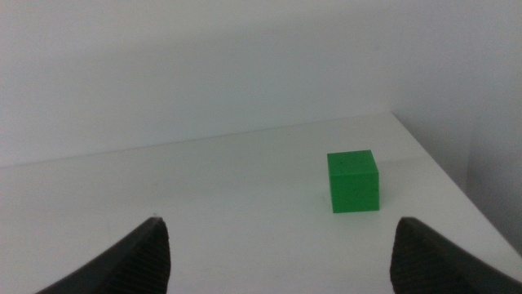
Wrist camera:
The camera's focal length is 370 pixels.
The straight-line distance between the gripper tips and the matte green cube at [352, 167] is 29.1 cm.
